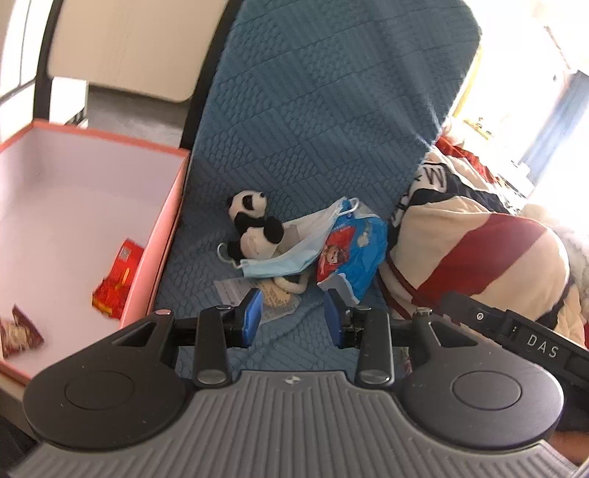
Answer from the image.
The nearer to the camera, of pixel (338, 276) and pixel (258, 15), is pixel (258, 15).
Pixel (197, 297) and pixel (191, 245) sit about 91 mm from each other.
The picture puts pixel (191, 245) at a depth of 394 mm.
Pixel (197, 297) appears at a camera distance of 336 mm.
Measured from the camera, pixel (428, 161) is 474 mm away.
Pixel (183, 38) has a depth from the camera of 284 mm.
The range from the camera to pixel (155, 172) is 368 mm.
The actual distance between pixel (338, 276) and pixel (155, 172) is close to 307 mm.
